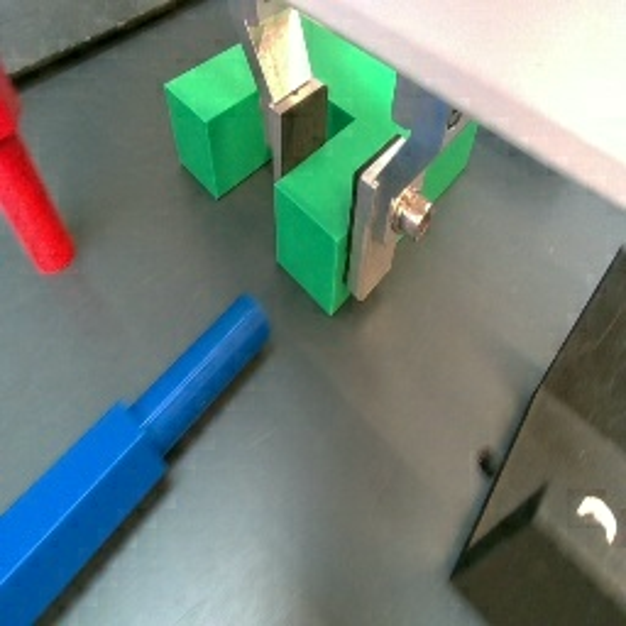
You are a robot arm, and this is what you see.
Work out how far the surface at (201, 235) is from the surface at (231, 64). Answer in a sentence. That's roughly 0.070 m.
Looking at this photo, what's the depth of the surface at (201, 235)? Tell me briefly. Somewhere near 0.164 m.
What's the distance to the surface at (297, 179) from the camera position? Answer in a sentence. I'd estimate 0.147 m.
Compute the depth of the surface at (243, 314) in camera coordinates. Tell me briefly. Maybe 0.123 m.
